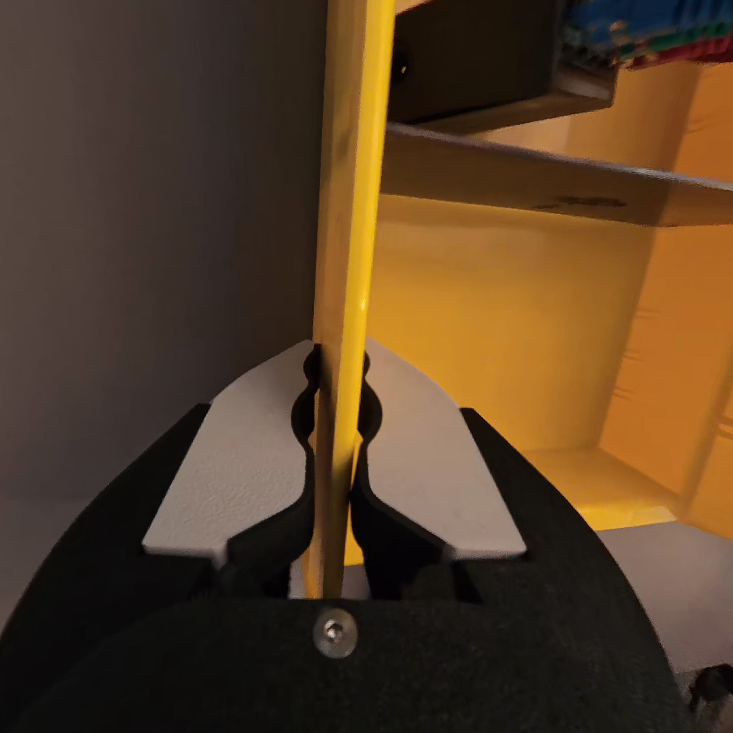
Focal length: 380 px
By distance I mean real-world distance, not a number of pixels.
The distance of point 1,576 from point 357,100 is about 0.24 m.
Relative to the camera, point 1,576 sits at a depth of 0.16 m.
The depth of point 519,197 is 0.16 m.
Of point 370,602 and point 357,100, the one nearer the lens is point 370,602.
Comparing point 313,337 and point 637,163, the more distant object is point 637,163.
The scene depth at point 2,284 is 0.13 m.
